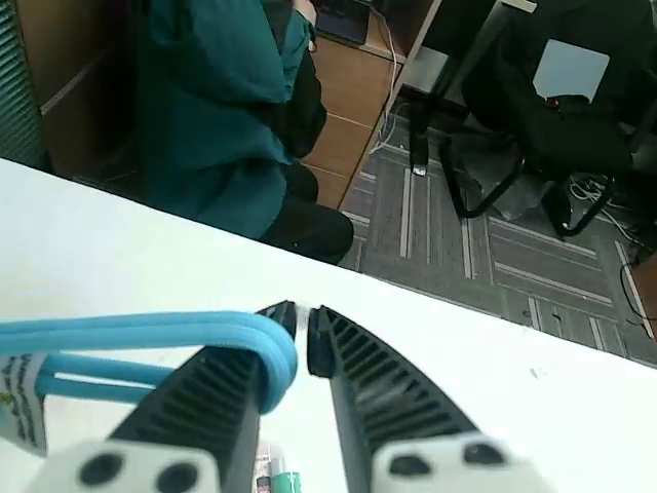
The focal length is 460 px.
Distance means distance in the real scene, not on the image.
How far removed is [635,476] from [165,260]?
19.65 inches

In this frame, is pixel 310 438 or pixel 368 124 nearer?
pixel 310 438

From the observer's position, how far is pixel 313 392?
15.70 inches

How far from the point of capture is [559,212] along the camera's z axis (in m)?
1.967

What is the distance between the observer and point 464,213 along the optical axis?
1832mm

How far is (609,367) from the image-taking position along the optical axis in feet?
1.727

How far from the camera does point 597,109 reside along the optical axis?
179.2cm

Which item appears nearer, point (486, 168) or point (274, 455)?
point (274, 455)

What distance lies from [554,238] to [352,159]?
0.980 meters

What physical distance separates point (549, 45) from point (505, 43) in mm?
151

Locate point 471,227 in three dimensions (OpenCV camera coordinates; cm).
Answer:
(52.5, -7.6, 181.5)

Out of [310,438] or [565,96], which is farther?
[565,96]

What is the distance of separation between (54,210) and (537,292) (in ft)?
5.245

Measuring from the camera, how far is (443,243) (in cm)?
171.4

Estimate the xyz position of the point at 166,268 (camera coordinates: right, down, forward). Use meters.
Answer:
(-0.160, 0.020, 0.434)

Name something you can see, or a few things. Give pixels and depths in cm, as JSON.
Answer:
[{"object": "black chair", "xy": [544, 114], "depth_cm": 164.1}]

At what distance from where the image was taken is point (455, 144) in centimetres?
212.0

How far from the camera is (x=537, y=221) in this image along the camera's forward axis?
1.952 metres
